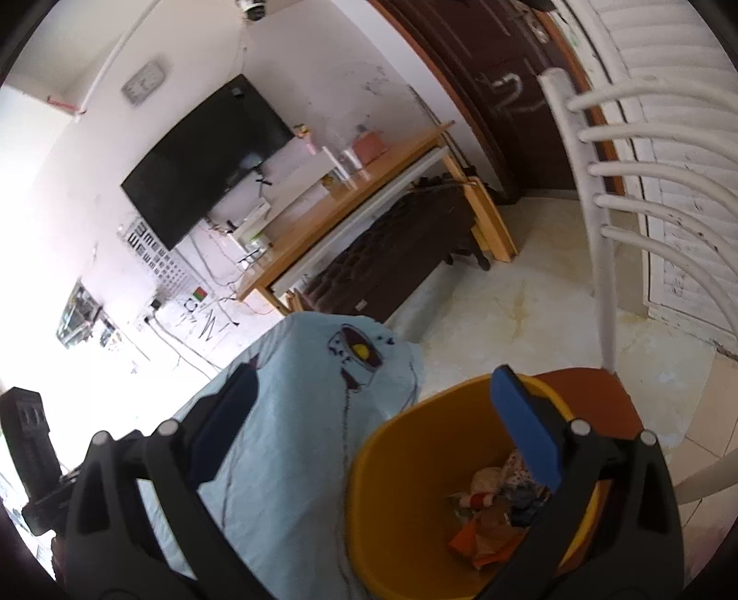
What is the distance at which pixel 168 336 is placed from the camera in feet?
4.76

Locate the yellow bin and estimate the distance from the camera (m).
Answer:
(401,466), 0.294 m

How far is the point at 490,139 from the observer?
4.959 feet

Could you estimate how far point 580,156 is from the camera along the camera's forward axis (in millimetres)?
207

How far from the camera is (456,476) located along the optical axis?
1.118 ft

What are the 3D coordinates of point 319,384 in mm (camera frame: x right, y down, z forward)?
(-61, 105, 305)

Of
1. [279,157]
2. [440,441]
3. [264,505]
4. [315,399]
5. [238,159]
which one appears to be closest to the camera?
[264,505]

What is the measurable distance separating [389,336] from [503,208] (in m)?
1.65

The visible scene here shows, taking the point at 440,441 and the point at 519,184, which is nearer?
the point at 440,441

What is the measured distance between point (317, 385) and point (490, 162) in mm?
1816

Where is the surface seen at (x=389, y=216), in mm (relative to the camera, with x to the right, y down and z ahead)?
(82, -378, 1398)

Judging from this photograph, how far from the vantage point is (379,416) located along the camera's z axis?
39.5cm

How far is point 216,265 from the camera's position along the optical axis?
1473mm

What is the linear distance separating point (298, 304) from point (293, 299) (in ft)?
0.44

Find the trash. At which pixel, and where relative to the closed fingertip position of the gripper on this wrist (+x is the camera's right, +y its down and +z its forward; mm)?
(488,513), offset (154, 262, 143)

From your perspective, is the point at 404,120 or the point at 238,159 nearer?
the point at 238,159

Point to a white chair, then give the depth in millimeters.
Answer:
[604,258], 250 millimeters

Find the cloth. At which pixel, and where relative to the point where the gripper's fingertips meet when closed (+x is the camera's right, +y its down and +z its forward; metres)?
(295, 443), offset (-0.065, 0.086, 0.071)

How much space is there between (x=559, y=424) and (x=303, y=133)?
1709 mm

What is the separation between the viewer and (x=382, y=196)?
1.04m

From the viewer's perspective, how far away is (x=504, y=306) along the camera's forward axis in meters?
1.16
